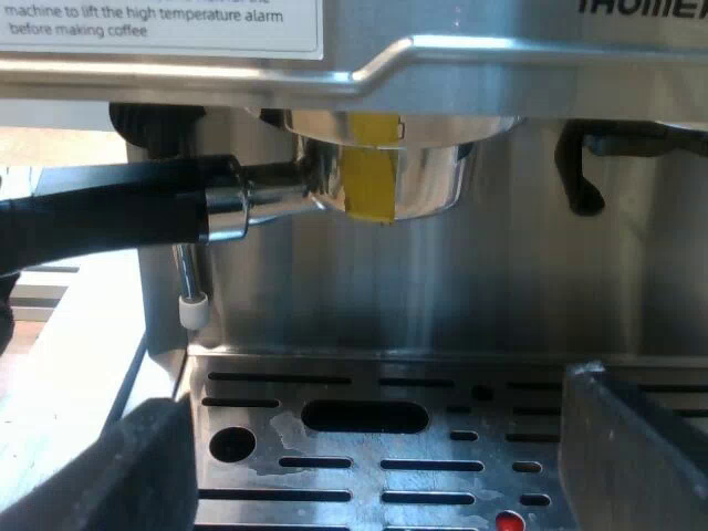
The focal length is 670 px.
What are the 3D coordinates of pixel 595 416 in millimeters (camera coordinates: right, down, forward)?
(33, 20, 97)

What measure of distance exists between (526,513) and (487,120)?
0.538 ft

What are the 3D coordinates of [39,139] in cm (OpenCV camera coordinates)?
(-28.9, -12.3, 60.8)

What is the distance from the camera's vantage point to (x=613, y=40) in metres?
0.14

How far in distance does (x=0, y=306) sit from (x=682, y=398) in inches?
11.15

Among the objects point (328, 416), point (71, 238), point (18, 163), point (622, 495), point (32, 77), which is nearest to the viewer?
point (622, 495)

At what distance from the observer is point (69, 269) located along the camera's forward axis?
1.378 ft

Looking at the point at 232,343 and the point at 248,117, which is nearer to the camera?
the point at 248,117

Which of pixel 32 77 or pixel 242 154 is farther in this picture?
pixel 242 154

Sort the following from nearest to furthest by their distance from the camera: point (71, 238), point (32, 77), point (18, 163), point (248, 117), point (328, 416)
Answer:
point (32, 77) < point (71, 238) < point (248, 117) < point (328, 416) < point (18, 163)

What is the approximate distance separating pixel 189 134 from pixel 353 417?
14.0cm

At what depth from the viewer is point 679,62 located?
0.466 feet

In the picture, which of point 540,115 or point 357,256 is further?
point 357,256

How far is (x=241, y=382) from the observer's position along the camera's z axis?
1.039 ft

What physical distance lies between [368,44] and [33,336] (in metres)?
0.35

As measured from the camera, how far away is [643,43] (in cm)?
14.0

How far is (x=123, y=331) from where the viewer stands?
13.50 inches

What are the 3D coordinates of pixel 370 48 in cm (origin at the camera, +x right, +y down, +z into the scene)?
(0.1, -4.8, 14.1)

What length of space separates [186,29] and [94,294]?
25.4 cm

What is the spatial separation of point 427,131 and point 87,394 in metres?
0.22

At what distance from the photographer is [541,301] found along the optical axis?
32.0 cm

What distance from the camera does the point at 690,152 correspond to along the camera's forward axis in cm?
25.8

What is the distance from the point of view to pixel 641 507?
86 mm
